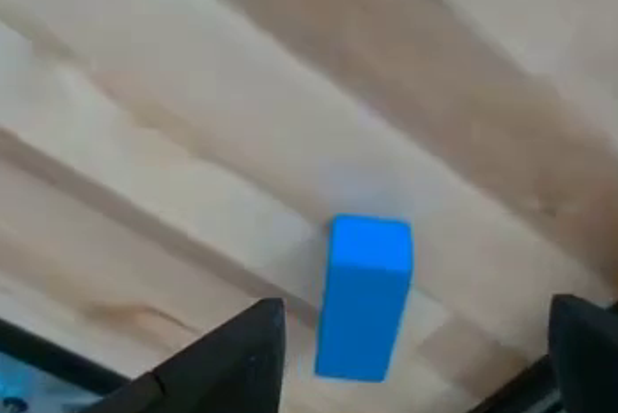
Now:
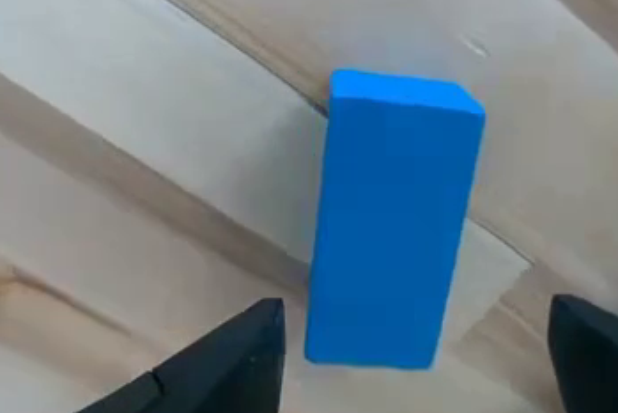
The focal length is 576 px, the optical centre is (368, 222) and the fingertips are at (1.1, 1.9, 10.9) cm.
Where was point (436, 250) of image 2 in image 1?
[388, 319]
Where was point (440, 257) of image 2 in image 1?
[390, 323]
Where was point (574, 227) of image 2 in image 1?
[478, 296]
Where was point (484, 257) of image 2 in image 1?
[423, 311]
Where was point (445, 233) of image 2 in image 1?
[393, 310]
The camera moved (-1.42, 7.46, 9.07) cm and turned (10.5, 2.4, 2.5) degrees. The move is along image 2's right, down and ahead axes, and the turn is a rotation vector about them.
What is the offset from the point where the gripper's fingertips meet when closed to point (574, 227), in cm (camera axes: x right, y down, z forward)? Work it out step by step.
In image 1: (478, 296)
Lens distortion: small
With the camera's turn undone = (478, 296) rotated by (-10.5, -2.4, -2.5) degrees = (463, 402)
Shift in y = 402 - 227 = 175 px
Pixels from centre = 402 - 222 = 180 px
Depth = (focal length × move down - pixels from centre × move ahead) / shift = (576 × 7.46 - 180 × 9.07) / 175 = (4296.96 - 1632.6) / 175 = 2664.36 / 175 = 15.2 cm
Right of the camera = (x - centre x) × depth / focal length = (574 - 368) × 15.2 / 576 = 5.4 cm
Down from the camera = (y - centre y) × depth / focal length = (227 - 222) × 15.2 / 576 = 0.1 cm
From the fingertips = (right, down, depth) - fingertips = (5.4, 0.1, 15.2) - (1.1, 1.9, 10.9) = (4.3, -1.8, 4.3) cm
Is that point where the fingertips would close? no
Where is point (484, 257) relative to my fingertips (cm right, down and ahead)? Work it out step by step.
In image 1: (423, 311)
Lens distortion: small
With the camera's turn undone = (423, 311) rotated by (-10.5, -2.4, -2.5) degrees = (407, 421)
Shift in y = 421 - 257 = 164 px
Pixels from centre = 421 - 222 = 199 px
Depth = (focal length × move down - pixels from centre × move ahead) / shift = (576 × 7.46 - 199 × 9.07) / 164 = (4296.96 - 1804.93) / 164 = 2492.03 / 164 = 15.2 cm
Right of the camera = (x - centre x) × depth / focal length = (484 - 368) × 15.2 / 576 = 3.1 cm
Down from the camera = (y - centre y) × depth / focal length = (257 - 222) × 15.2 / 576 = 0.9 cm
From the fingertips = (right, down, depth) - fingertips = (3.1, 0.9, 15.2) - (1.1, 1.9, 10.9) = (2.0, -1.0, 4.3) cm
Is that point where the fingertips would close? no
